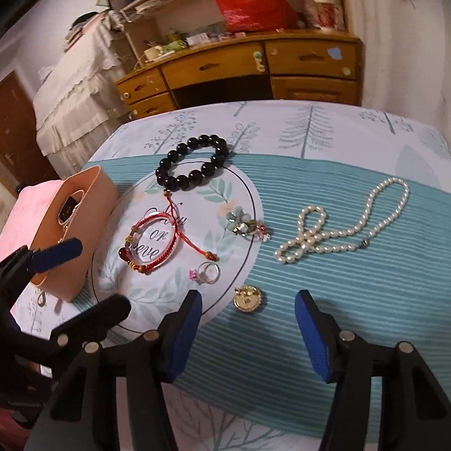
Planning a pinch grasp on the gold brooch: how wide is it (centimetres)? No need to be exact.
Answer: Best guess: 2 cm.
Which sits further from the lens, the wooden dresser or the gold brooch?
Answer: I think the wooden dresser.
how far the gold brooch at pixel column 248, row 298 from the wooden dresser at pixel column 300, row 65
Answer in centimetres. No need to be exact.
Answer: 82 cm or so.
